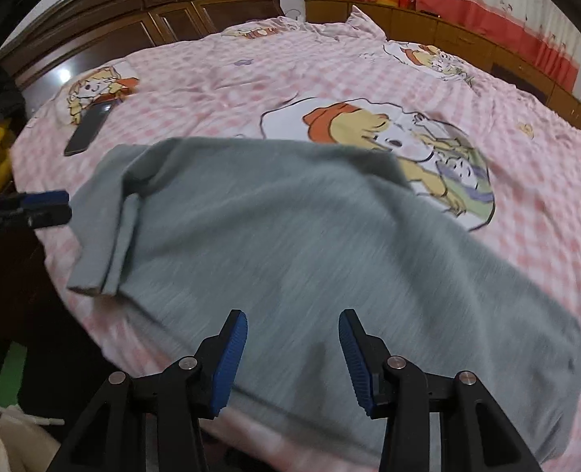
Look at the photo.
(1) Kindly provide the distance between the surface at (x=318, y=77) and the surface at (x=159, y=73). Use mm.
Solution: About 422mm.
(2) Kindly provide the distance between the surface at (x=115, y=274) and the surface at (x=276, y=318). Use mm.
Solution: About 149mm.
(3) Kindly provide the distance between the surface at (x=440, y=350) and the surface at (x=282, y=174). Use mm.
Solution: About 178mm.
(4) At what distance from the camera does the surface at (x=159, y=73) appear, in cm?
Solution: About 49cm.
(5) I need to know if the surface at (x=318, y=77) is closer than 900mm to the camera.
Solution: Yes.
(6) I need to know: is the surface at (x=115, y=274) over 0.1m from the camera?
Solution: Yes.
